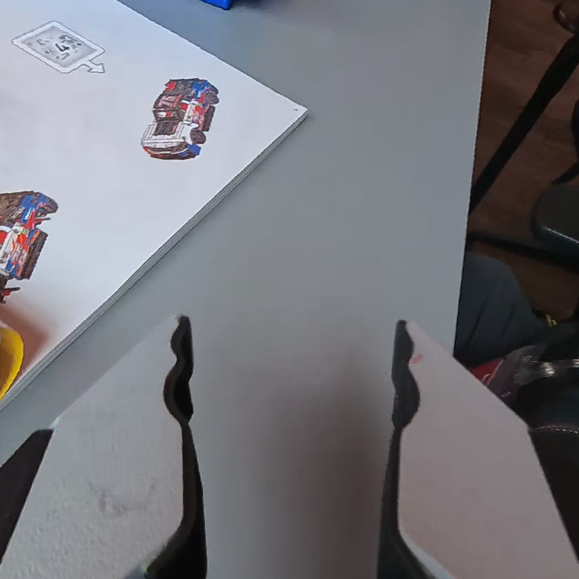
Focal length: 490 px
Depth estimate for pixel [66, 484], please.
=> 7.6 cm from the camera.
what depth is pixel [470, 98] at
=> Maybe 41.5 cm.
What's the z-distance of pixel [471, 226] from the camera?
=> The depth is 140.6 cm.
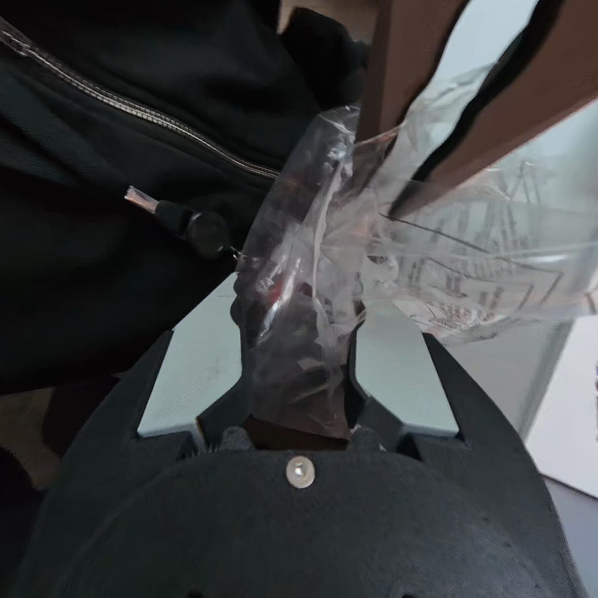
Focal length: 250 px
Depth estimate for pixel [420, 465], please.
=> 5.1 cm from the camera.
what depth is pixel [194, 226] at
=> Maybe 15.6 cm.
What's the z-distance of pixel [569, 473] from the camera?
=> The depth is 18.6 cm.
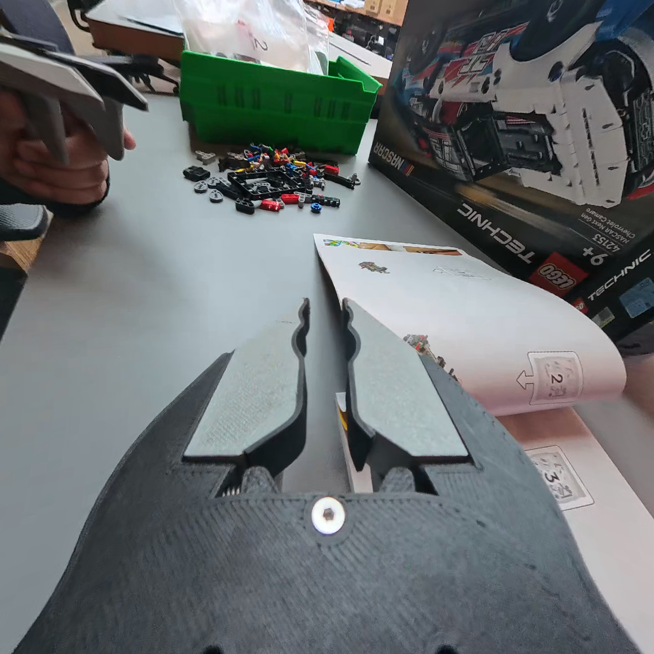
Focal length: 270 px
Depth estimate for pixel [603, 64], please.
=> 23.1 cm from the camera.
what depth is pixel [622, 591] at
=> Maybe 15.0 cm.
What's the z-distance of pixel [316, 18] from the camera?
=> The depth is 50.5 cm.
